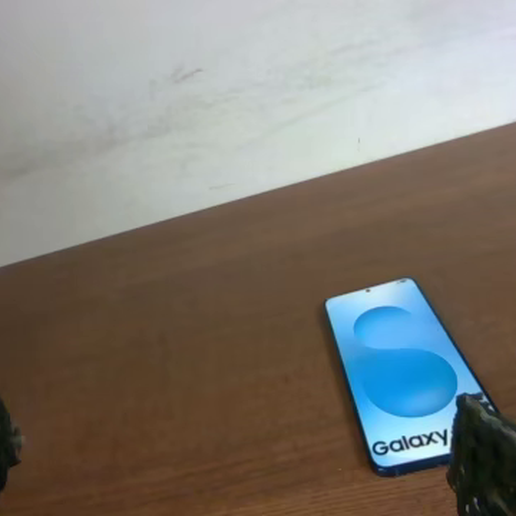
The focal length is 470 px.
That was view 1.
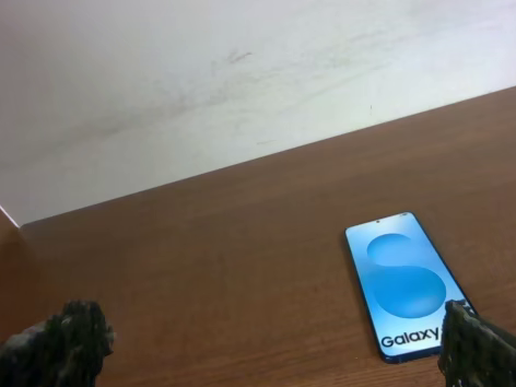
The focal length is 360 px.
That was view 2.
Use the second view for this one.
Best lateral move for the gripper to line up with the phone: right.
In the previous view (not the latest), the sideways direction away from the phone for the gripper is left.
